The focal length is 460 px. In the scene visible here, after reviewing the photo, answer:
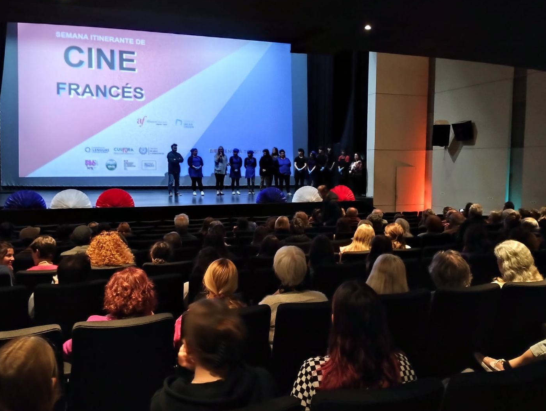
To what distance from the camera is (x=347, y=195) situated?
10.6 metres

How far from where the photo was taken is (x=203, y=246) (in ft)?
12.9

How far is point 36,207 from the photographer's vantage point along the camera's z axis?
307 inches

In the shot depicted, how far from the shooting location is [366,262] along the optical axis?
3396 mm

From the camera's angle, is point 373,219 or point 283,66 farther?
point 283,66

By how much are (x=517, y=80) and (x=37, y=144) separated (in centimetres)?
1111

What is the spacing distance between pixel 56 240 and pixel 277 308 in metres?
3.96

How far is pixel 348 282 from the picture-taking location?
5.13 feet

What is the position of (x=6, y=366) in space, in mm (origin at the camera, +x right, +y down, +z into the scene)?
(-555, 336, 955)

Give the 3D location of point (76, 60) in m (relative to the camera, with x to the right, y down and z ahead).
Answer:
(-4.78, -3.51, 11.15)

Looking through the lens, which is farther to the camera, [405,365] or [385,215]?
[385,215]

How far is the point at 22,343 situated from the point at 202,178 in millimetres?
11681

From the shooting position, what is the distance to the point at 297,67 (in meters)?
13.6

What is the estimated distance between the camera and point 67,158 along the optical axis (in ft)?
37.5

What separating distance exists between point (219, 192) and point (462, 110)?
6.12m

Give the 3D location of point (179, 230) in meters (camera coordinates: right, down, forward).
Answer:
(-1.05, 0.28, 5.21)

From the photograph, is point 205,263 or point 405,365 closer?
point 405,365

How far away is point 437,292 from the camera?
231 cm

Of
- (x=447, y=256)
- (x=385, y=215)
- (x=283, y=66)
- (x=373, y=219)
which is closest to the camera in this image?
(x=447, y=256)

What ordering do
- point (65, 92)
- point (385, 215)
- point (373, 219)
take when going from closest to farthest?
1. point (373, 219)
2. point (385, 215)
3. point (65, 92)

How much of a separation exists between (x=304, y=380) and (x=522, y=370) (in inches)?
25.6

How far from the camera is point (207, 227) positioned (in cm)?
522

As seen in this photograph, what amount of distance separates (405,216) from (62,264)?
6.77 m
